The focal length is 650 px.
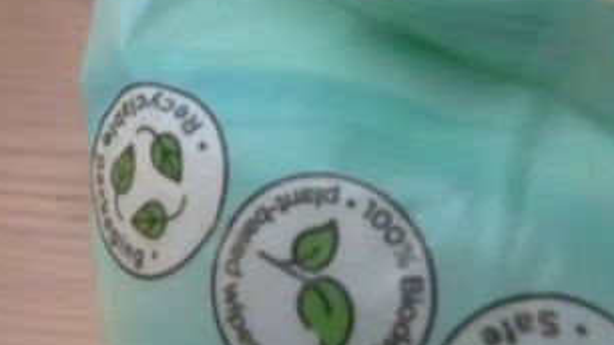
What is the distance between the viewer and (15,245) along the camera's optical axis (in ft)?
0.422

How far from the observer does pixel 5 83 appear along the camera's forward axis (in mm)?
111

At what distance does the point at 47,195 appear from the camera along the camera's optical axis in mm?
123

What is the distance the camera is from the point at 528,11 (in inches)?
3.85

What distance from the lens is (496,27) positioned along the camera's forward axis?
3.87 inches

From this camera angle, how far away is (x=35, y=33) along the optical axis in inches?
4.17

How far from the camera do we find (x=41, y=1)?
0.103m

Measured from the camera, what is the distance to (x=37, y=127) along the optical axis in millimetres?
115

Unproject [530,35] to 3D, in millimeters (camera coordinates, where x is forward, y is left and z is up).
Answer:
(100, -33, 21)

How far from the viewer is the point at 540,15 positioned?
0.099 meters
